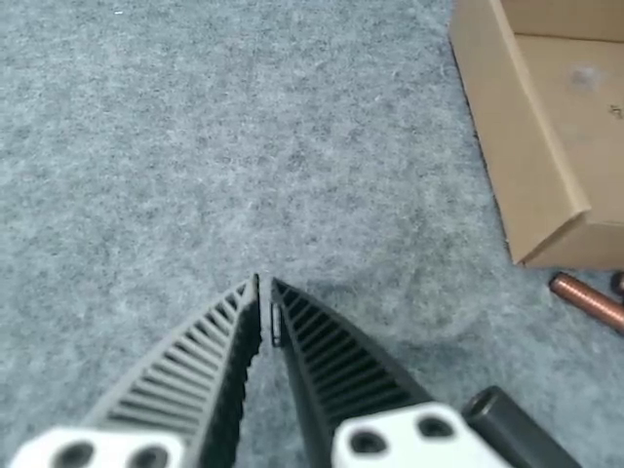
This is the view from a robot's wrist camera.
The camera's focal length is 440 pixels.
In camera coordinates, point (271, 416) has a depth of 0.150 m.
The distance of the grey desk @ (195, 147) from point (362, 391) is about 0.161 m.
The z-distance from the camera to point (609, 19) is 0.263 m.
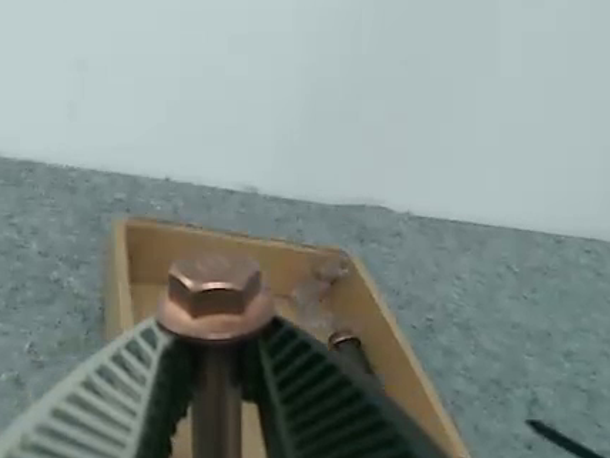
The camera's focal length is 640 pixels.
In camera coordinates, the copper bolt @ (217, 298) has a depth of 0.111 m.
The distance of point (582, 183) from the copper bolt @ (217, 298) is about 0.619 m.
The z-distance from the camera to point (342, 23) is 0.467 m.
